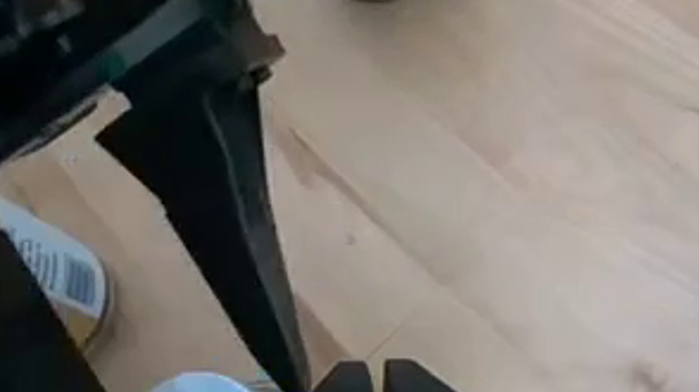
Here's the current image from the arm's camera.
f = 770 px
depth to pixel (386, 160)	13 inches.
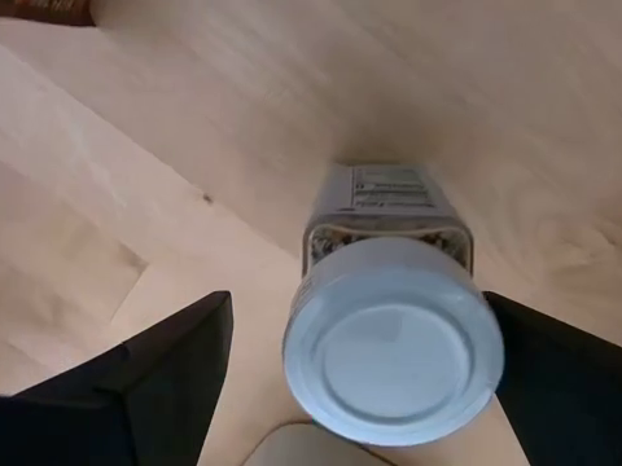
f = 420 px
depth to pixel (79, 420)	2 inches.
